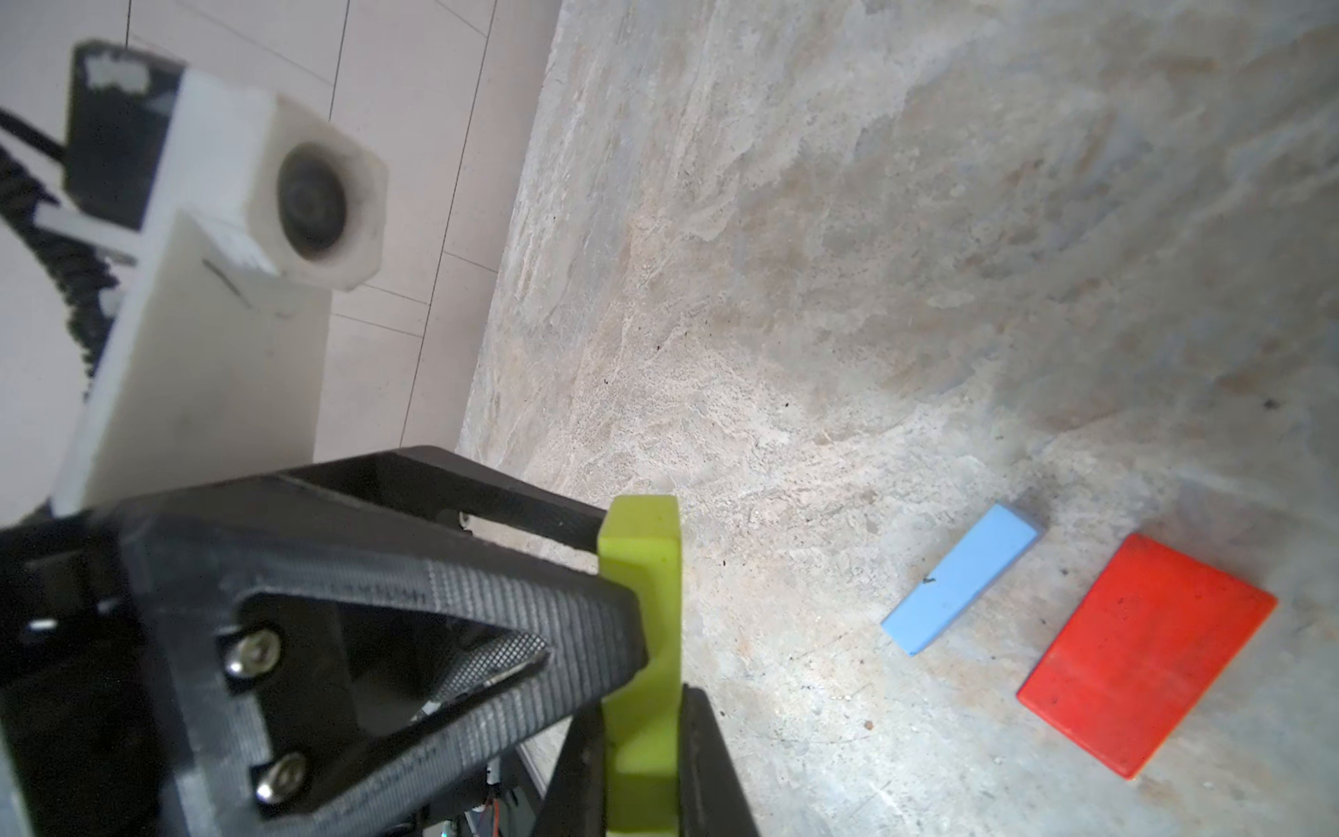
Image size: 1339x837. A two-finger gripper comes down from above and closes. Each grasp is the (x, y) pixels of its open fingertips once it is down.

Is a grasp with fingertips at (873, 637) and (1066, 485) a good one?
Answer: Yes

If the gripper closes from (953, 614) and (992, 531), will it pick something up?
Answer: No

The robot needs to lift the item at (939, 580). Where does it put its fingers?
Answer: [[925, 540], [1016, 621]]

